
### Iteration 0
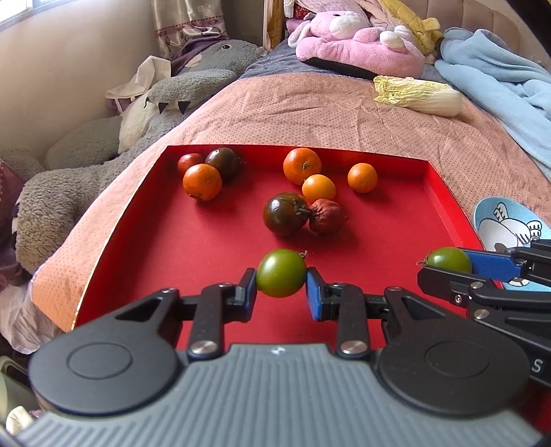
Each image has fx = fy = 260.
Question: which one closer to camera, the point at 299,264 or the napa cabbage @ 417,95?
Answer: point at 299,264


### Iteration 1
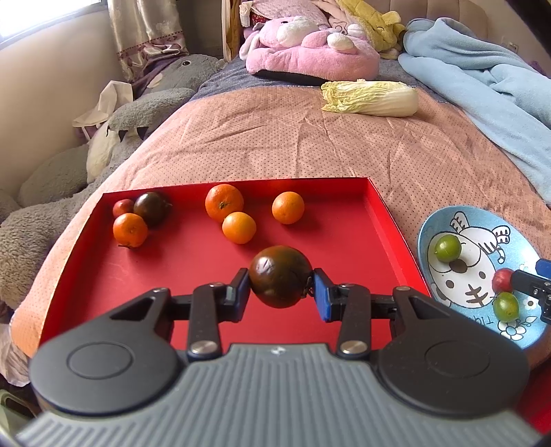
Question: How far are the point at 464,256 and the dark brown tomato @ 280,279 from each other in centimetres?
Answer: 25.2

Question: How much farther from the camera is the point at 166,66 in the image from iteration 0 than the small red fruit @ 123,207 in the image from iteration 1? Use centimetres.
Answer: 72.6

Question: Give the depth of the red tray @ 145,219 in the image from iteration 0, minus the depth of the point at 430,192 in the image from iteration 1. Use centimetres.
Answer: -8.8


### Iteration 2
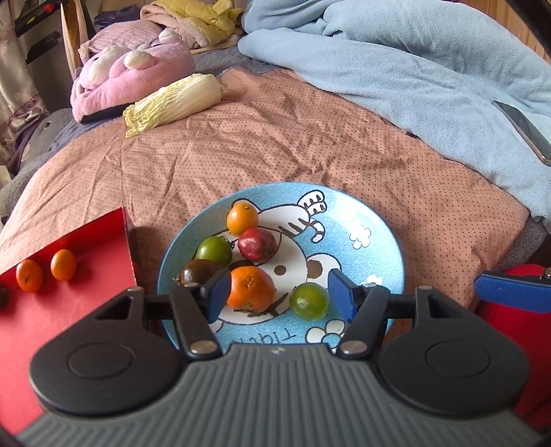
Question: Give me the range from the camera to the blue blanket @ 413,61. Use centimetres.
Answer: 34.9

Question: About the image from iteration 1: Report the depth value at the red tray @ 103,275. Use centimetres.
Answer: 21.6


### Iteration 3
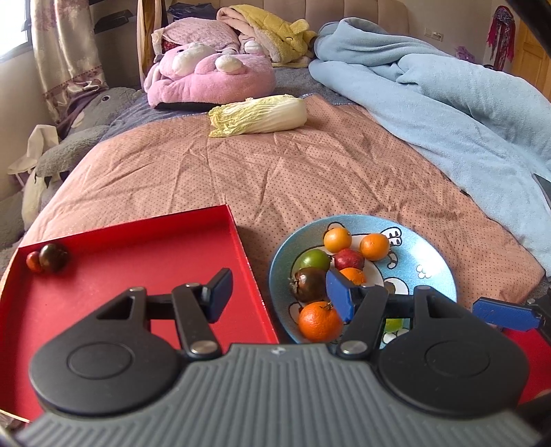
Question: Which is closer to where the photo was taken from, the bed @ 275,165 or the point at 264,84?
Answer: bed @ 275,165

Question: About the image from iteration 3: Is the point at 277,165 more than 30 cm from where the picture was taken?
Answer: Yes.


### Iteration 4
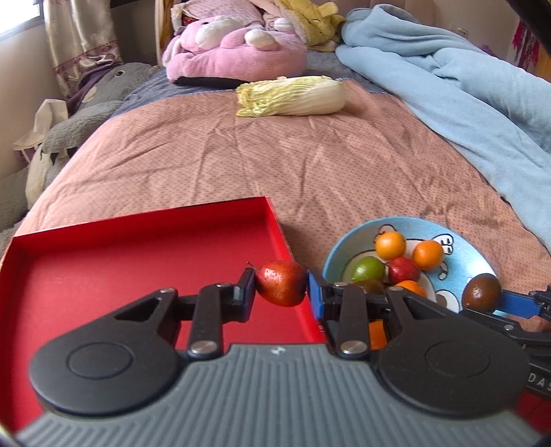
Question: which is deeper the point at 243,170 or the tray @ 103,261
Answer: point at 243,170

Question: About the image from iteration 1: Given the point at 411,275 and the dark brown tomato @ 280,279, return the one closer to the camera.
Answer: dark brown tomato @ 280,279

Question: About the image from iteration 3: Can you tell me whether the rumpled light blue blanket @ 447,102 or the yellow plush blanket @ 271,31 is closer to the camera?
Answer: rumpled light blue blanket

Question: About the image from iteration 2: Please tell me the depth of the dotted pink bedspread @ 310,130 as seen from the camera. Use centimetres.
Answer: 38.0

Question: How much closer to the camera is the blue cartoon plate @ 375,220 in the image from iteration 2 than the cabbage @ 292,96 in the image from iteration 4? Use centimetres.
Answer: 21.6

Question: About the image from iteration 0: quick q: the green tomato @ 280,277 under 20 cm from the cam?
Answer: Yes.

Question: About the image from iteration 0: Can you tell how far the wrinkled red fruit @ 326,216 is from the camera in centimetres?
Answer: 21.5

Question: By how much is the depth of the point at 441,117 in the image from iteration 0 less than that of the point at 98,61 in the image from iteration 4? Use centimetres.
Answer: 46.5

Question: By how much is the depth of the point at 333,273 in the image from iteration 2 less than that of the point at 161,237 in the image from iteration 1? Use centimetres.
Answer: 12.6

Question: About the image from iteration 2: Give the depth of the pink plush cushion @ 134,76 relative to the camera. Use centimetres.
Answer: 45.3

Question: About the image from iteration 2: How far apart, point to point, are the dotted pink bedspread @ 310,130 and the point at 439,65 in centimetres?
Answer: 29.3

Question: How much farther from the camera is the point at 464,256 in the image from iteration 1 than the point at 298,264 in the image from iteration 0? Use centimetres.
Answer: 9.7

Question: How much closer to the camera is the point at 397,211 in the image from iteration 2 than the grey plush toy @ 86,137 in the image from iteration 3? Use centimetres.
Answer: 47.9

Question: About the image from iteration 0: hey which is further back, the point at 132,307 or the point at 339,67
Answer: point at 339,67

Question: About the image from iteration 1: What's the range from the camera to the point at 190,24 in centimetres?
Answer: 139.5

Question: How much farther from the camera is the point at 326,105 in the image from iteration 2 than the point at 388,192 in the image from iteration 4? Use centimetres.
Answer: 13.1

